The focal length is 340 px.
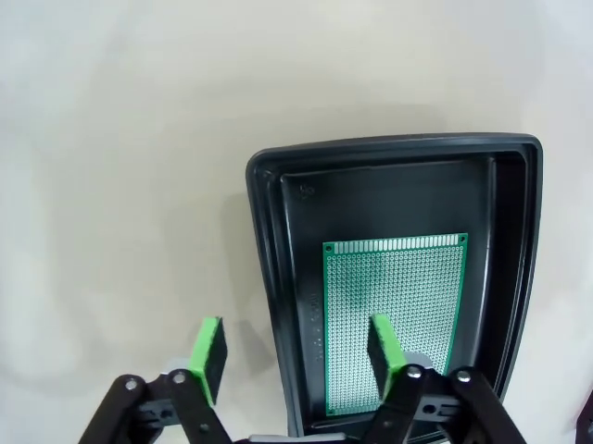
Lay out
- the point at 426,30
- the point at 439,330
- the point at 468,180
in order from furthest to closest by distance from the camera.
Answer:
the point at 439,330
the point at 468,180
the point at 426,30

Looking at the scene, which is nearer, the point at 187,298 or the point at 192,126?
the point at 192,126

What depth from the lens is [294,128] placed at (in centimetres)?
15.0

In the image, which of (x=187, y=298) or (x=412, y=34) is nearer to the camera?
(x=412, y=34)

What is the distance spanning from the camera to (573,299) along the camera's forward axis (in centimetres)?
18.6

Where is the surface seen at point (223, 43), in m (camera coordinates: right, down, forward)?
(-0.034, -0.086, 0.138)

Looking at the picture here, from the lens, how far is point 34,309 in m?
0.171

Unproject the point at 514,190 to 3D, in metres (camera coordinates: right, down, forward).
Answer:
(0.110, -0.018, 0.142)

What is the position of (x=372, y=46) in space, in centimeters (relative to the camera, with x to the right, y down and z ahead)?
(3.6, -8.6, 14.0)

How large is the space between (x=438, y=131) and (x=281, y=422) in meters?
0.204

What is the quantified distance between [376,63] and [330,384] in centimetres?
18.2

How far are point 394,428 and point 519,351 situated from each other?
0.183m

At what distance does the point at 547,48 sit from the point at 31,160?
313 mm

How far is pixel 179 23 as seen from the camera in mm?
133

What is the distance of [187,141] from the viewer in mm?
149

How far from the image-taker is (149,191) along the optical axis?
155 mm

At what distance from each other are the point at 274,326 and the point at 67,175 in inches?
5.36

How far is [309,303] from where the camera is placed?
0.171m

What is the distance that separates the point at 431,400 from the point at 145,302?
151 mm

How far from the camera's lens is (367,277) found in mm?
170

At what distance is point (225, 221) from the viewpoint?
0.161m

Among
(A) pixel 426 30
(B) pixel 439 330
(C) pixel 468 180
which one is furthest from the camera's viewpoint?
(B) pixel 439 330

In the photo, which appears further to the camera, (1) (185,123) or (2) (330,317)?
(2) (330,317)
